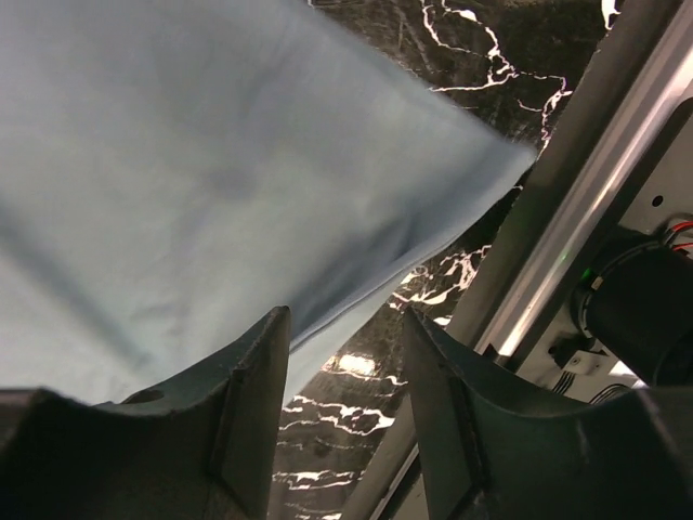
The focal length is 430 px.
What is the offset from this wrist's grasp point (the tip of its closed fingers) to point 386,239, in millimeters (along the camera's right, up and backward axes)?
(19, 32, -62)

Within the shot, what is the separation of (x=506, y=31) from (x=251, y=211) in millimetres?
133

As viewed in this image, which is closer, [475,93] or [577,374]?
[475,93]

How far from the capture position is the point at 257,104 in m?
0.172

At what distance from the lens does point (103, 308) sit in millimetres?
204

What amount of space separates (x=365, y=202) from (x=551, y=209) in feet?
0.335

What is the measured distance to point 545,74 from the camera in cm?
18.6

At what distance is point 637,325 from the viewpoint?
203mm

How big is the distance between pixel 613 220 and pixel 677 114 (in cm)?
5.7

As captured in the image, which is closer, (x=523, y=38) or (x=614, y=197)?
(x=523, y=38)

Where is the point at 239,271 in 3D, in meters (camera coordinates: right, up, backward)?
(-0.054, -0.003, -0.206)

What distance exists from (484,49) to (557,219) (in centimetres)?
10.1

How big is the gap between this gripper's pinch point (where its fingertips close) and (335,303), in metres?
0.074

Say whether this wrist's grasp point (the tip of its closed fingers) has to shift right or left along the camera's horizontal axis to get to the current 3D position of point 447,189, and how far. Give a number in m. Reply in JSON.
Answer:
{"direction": "right", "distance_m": 0.048}

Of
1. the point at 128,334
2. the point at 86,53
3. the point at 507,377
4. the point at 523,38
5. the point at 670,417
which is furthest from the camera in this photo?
the point at 128,334

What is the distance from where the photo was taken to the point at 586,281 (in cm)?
23.4

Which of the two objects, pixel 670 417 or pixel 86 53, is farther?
pixel 86 53

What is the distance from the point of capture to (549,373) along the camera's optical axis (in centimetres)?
26.6

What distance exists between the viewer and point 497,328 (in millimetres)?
264

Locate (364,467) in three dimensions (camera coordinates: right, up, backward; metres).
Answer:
(0.009, -0.142, -0.295)

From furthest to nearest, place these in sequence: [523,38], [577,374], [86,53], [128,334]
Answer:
[577,374]
[128,334]
[523,38]
[86,53]

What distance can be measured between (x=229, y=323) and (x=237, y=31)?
0.134m

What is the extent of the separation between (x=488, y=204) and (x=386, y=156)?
0.058 meters

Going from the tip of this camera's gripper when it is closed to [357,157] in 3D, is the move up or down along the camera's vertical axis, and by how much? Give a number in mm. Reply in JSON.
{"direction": "up", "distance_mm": 67}

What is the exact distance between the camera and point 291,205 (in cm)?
19.4

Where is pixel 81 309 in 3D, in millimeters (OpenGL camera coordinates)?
(-129, -21, -202)

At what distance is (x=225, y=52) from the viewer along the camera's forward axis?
0.161 metres
